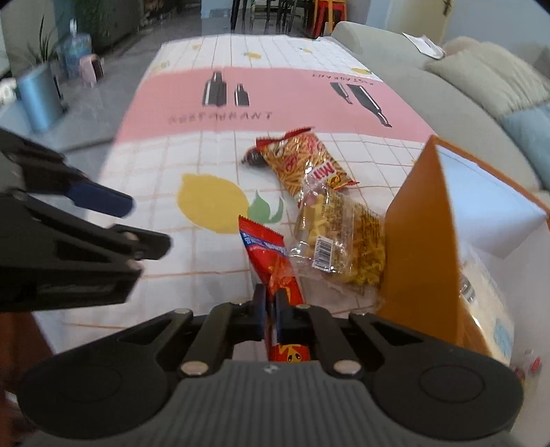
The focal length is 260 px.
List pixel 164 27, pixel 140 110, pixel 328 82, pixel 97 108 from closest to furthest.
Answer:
pixel 140 110 → pixel 328 82 → pixel 97 108 → pixel 164 27

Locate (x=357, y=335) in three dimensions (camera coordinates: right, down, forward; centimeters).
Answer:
(2.7, 3.6, 7.6)

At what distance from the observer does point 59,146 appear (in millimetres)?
934

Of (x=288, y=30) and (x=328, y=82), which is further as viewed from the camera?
(x=288, y=30)

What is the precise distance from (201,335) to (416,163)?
0.238 meters

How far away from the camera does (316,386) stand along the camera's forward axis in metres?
0.048

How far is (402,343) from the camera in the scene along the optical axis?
0.223ft

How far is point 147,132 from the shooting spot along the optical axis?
34.3cm

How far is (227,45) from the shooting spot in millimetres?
649

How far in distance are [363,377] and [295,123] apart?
1.249ft

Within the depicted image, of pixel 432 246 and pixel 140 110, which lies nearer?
pixel 432 246

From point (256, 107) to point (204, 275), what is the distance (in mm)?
299

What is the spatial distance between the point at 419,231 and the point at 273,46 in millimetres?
744

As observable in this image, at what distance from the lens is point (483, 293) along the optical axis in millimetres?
179

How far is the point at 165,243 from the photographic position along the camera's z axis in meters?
0.140

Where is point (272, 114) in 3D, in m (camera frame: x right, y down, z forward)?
(-0.004, -0.173, 0.390)

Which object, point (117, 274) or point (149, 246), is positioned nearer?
point (117, 274)

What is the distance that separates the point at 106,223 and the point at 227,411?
0.270m

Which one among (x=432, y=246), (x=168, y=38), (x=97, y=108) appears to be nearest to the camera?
(x=432, y=246)

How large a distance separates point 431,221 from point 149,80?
1.975 ft

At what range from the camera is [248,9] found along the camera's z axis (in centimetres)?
319.5

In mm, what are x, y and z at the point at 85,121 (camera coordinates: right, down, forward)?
(-1037, -571, 1064)

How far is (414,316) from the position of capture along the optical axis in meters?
0.137
